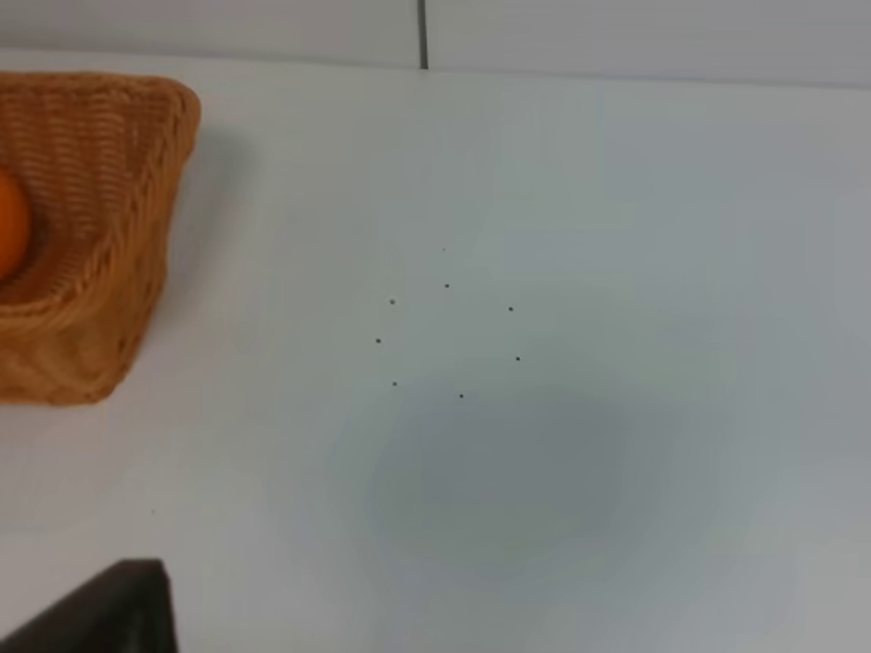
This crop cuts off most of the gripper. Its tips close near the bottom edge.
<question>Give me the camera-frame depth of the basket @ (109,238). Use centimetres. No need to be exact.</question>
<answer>43 centimetres.</answer>
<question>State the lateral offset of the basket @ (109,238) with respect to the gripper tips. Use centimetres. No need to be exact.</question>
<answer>Left by 18 centimetres.</answer>
